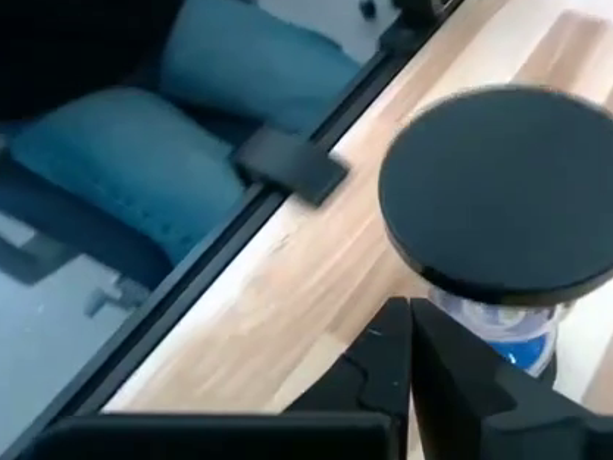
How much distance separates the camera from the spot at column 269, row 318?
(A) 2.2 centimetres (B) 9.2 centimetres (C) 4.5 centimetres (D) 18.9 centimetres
D
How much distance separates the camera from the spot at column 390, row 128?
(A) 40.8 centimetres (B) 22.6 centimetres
B
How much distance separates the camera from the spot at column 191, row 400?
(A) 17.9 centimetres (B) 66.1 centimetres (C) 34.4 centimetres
A
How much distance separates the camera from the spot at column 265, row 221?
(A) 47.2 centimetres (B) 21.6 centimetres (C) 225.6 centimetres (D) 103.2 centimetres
B
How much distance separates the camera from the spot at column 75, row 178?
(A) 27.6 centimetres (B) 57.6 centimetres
B
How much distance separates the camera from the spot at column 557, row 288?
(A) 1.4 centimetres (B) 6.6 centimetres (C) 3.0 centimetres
B
